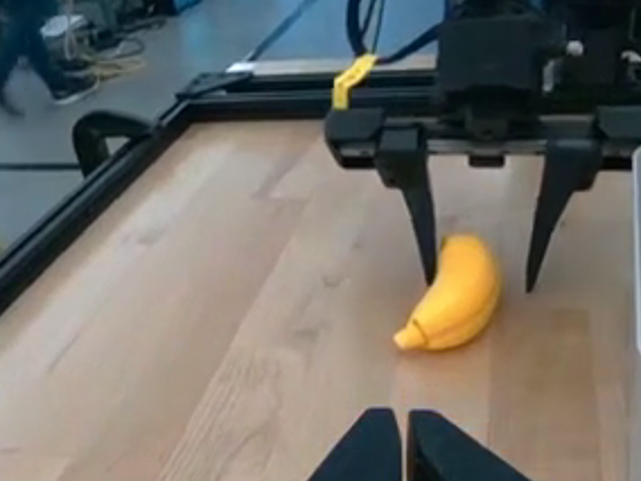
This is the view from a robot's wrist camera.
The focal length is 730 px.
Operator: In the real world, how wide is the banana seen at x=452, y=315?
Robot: 36 millimeters
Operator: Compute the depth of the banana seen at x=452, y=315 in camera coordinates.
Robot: 361 millimeters
